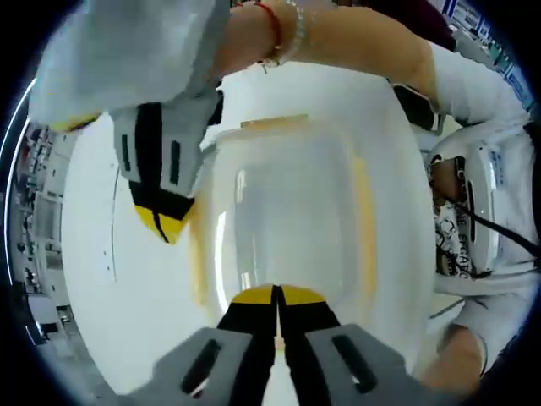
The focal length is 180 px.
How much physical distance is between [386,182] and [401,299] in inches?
6.31

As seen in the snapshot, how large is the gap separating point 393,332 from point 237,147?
34.7 centimetres

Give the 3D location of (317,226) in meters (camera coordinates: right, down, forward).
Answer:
(0.049, 0.027, 0.202)

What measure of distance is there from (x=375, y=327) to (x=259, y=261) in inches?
7.20

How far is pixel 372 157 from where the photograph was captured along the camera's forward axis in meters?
0.207

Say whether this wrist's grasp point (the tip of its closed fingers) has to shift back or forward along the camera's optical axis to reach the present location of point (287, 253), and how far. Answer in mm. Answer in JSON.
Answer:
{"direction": "forward", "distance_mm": 76}

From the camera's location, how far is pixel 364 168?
0.674 ft

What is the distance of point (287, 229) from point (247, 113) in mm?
179

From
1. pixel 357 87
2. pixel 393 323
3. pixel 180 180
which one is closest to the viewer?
pixel 180 180

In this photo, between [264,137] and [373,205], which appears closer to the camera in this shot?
[373,205]

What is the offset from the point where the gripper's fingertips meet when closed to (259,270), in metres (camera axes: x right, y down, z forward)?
(-0.016, 0.030, 0.077)

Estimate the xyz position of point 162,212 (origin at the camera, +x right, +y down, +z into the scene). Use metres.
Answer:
(-0.080, 0.007, 0.109)

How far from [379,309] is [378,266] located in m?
0.061

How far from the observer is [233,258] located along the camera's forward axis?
20.8 centimetres

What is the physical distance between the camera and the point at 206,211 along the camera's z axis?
0.224 meters

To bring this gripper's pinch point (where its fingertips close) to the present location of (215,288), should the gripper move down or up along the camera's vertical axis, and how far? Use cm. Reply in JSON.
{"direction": "down", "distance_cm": 6.1}

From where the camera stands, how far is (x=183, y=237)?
0.223m

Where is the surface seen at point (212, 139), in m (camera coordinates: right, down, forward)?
(-0.094, -0.095, 0.244)

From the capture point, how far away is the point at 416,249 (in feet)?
0.576

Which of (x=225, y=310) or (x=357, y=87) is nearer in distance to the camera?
(x=225, y=310)

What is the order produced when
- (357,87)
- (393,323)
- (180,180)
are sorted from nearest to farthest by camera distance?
1. (180,180)
2. (393,323)
3. (357,87)

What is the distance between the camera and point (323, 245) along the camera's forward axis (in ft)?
0.645

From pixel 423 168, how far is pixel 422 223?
82mm

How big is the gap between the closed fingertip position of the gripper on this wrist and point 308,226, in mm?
92

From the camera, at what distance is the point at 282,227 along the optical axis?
207 mm

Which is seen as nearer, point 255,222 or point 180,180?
point 180,180

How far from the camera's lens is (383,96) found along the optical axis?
222 millimetres
